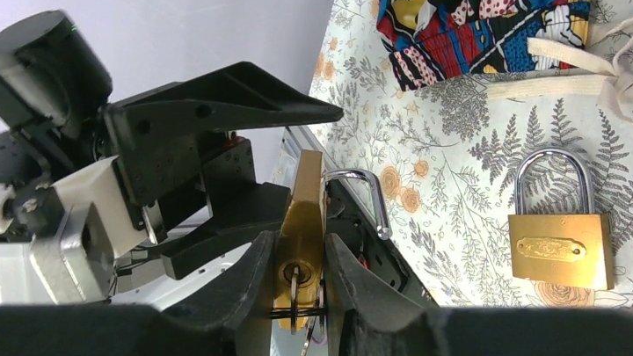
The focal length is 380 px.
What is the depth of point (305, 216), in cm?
13.1
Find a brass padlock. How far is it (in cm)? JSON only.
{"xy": [561, 244], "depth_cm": 26.4}
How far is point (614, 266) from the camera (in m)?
0.250
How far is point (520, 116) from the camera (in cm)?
30.6
